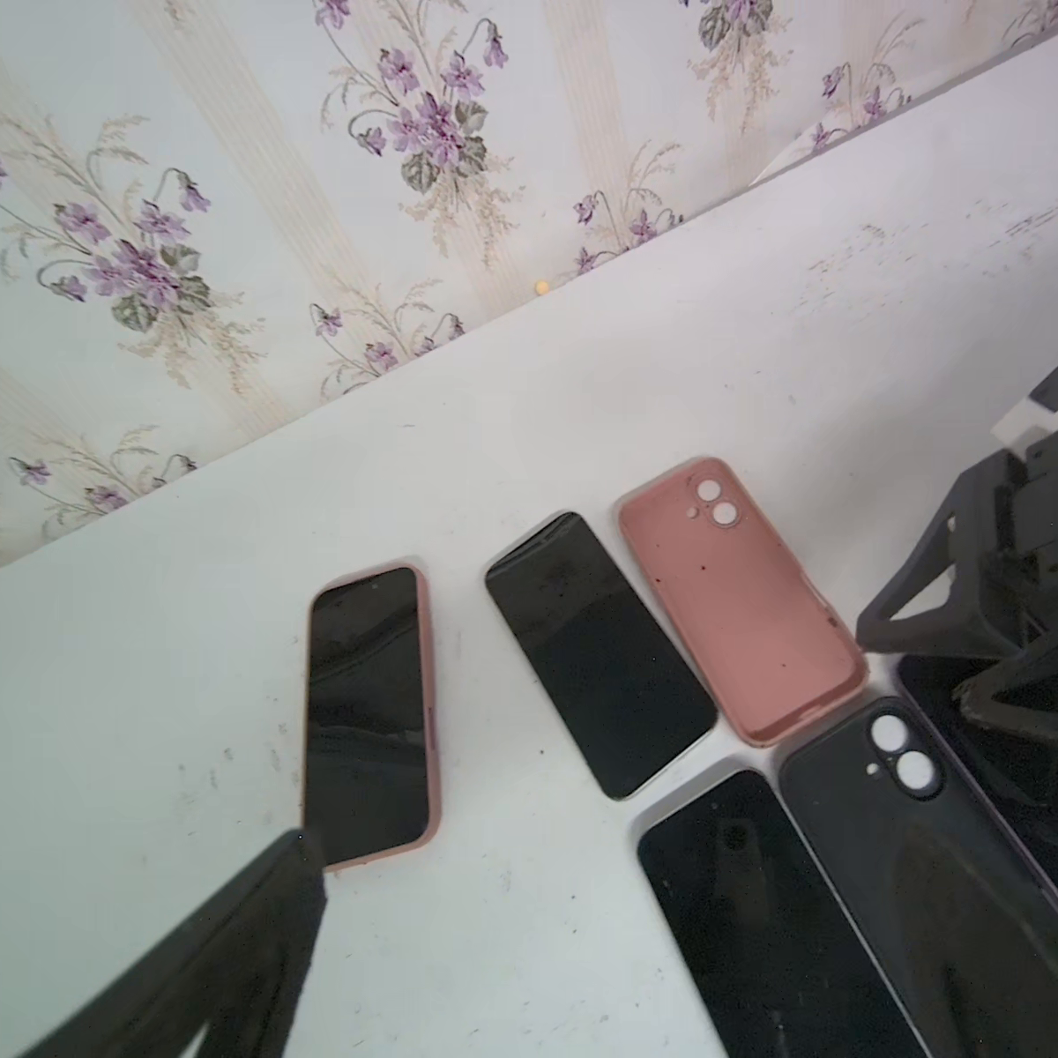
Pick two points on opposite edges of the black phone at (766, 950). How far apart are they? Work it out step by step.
True span ≈ 6.8 cm
Opposite edges: (699, 990), (840, 908)
Span in pixels = √((840 − 699)² + (990 − 908)²) = 163 px
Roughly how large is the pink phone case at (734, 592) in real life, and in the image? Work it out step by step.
True span ≈ 15.5 cm
Opposite edges: (659, 477), (816, 718)
Span in pixels = √((816 − 659)² + (718 − 477)²) = 288 px
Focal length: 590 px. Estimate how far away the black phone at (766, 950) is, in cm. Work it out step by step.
Distance from the camera = focal length × true span ÷ span in pixels = 590 × 6.8 ÷ 163 = 24.6 cm
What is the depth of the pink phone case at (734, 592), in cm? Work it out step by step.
Distance from the camera = focal length × true span ÷ span in pixels = 590 × 15.5 ÷ 288 = 31.8 cm
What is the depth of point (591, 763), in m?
0.301
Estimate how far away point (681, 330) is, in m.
0.430
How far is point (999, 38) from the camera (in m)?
0.530
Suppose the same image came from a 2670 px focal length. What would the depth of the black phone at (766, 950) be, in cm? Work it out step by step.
Distance from the camera = focal length × true span ÷ span in pixels = 2670 × 6.8 ÷ 163 = 111.4 cm
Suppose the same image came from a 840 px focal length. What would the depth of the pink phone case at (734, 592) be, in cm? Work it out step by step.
Distance from the camera = focal length × true span ÷ span in pixels = 840 × 15.5 ÷ 288 = 45.2 cm
